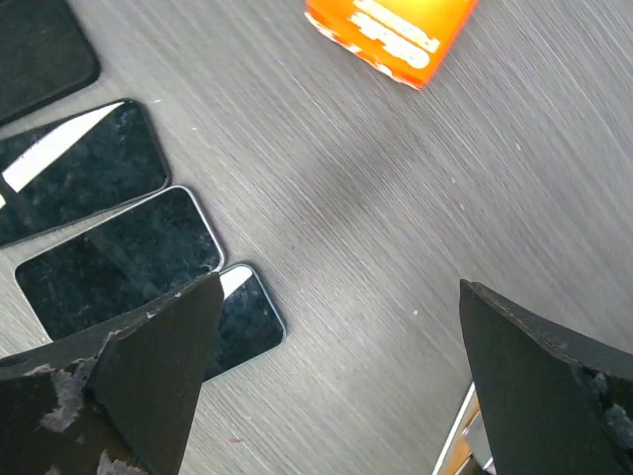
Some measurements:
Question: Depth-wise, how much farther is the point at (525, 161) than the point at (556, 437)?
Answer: Roughly 0.246 m

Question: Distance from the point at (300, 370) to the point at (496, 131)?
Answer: Roughly 0.243 m

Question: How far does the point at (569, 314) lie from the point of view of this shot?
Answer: Roughly 0.337 m

